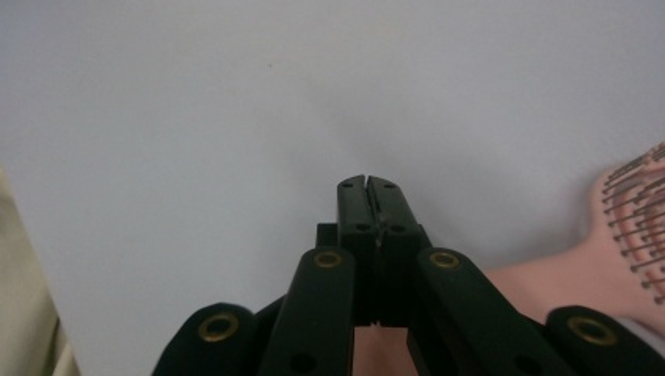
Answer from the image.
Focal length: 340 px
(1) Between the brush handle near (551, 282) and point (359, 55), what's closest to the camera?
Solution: brush handle near (551, 282)
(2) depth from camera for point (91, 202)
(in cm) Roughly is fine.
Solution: 14
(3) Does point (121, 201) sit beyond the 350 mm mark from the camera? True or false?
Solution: False.
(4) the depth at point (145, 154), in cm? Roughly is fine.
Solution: 15
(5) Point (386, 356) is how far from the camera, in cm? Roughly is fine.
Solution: 9
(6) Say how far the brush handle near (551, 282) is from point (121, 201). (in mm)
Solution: 160
